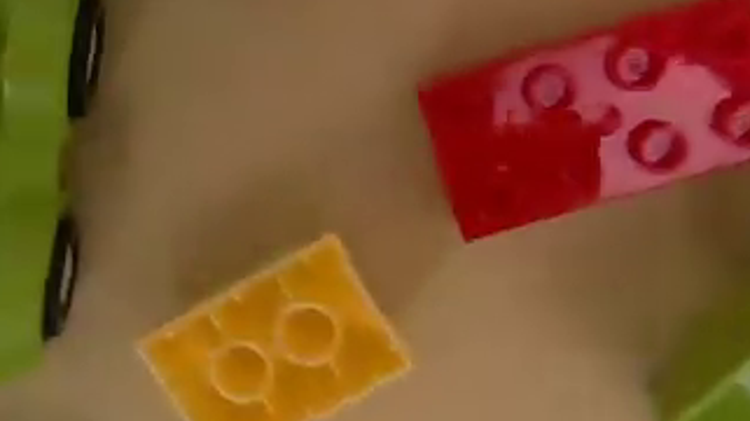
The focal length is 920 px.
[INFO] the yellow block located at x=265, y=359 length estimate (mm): 46
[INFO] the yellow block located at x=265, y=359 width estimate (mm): 32
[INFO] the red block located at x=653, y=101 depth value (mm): 174
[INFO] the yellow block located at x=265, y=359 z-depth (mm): 190
